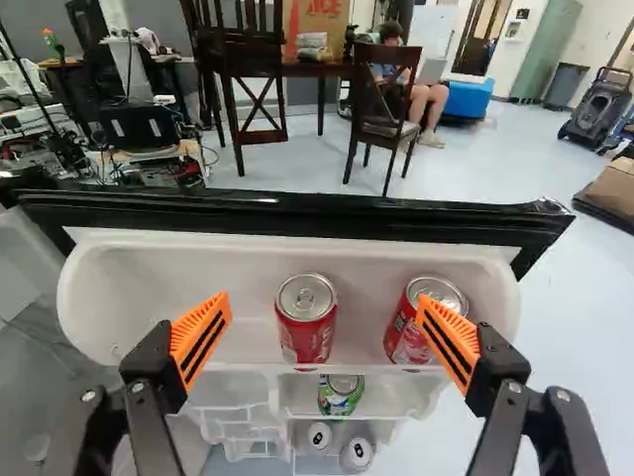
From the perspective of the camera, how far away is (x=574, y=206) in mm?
1875

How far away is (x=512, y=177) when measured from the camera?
224.4 cm

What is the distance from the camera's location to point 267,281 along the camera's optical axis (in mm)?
241

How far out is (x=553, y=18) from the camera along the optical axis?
174.36 inches

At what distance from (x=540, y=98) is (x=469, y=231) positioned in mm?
8276

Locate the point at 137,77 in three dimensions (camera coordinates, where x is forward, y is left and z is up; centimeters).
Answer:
(132.0, 108.8, 97.2)

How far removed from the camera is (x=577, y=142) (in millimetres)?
3371

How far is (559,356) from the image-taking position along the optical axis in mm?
929

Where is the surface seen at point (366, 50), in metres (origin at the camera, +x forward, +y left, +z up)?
(1.313, -0.219, 1.108)

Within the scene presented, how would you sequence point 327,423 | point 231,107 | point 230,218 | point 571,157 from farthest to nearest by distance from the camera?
1. point 571,157
2. point 231,107
3. point 327,423
4. point 230,218

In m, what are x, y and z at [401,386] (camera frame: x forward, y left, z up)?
(0.367, -0.116, -0.216)

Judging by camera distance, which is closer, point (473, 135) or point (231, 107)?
point (231, 107)

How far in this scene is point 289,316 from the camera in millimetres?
195

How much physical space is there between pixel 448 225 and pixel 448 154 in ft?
9.460

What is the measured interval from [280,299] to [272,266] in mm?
35

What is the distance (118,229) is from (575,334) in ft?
5.085

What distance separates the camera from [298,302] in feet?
0.673

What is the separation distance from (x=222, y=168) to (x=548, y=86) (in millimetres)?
7640

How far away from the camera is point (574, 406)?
9.3cm

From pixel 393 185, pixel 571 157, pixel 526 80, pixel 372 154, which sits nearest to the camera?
pixel 393 185

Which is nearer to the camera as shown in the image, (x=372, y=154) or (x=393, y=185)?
(x=393, y=185)

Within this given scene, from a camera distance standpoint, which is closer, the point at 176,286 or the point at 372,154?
the point at 176,286

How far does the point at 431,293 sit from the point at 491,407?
0.424 feet
